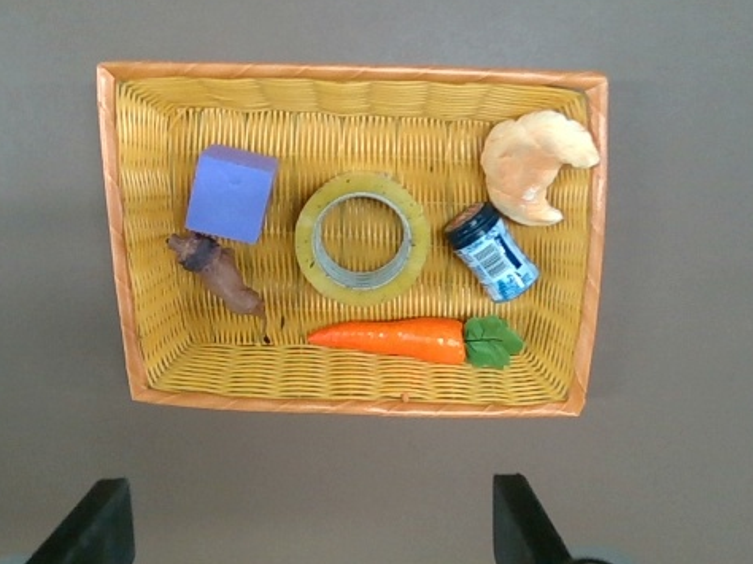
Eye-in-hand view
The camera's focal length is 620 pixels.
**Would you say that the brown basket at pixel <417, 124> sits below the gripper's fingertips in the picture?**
No

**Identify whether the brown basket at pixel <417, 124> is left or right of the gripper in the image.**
Right

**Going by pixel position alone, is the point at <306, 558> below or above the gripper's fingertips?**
Below

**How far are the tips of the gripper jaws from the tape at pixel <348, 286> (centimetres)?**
36.2 cm

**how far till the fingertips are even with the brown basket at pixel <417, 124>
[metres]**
0.387 m

